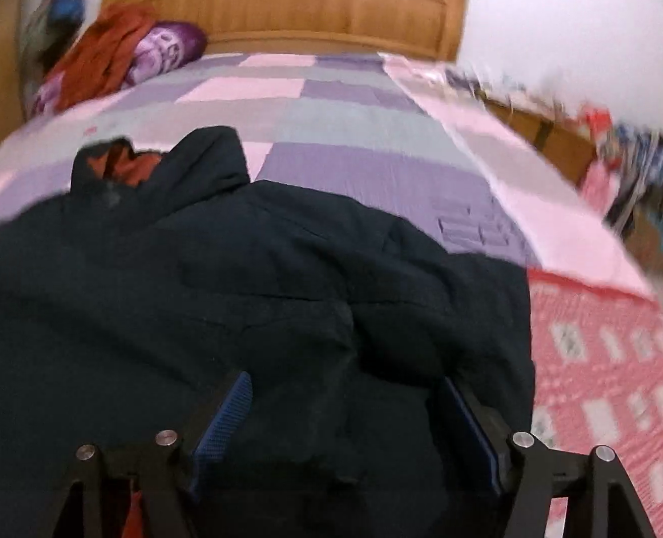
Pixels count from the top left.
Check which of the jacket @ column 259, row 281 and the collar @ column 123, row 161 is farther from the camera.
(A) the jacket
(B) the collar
(B) the collar
